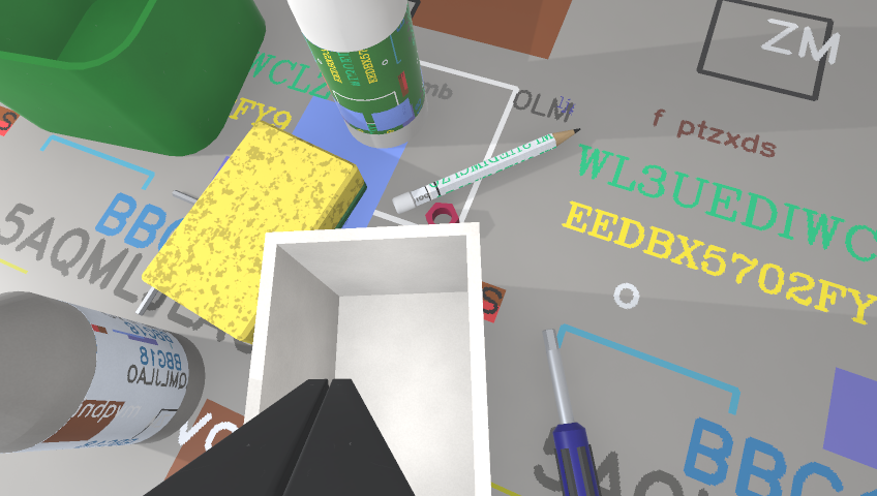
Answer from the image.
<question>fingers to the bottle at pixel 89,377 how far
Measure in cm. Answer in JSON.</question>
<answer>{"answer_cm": 13.8}</answer>
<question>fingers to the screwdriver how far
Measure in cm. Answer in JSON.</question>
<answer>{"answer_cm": 15.2}</answer>
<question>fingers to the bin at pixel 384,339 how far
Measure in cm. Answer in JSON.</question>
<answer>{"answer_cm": 15.4}</answer>
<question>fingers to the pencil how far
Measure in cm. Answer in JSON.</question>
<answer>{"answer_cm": 19.1}</answer>
